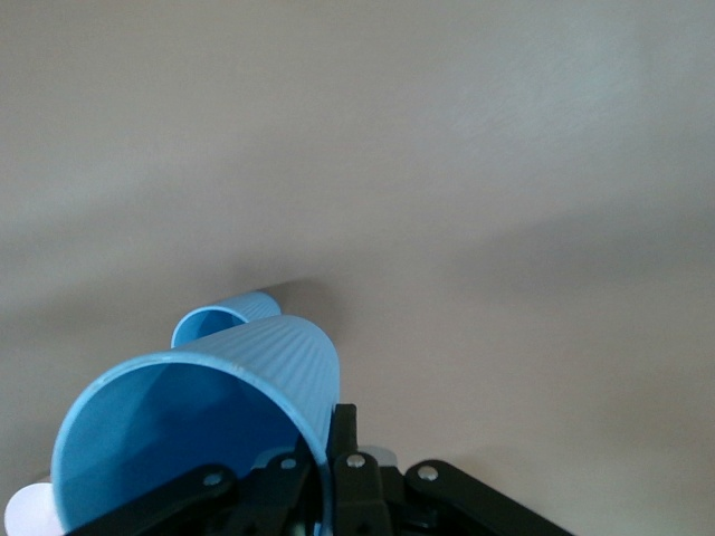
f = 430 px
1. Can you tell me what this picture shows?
A black gripper holds a ribbed light blue cup above a plain greyish-beige surface, with a second blue cup behind it and part of something white at the lower left.
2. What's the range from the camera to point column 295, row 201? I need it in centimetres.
44.2 cm
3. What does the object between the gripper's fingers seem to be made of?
Plastic, by the look of it.
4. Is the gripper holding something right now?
Yes, it has hold of a blue cup.
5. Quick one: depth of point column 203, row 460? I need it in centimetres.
18.1 cm
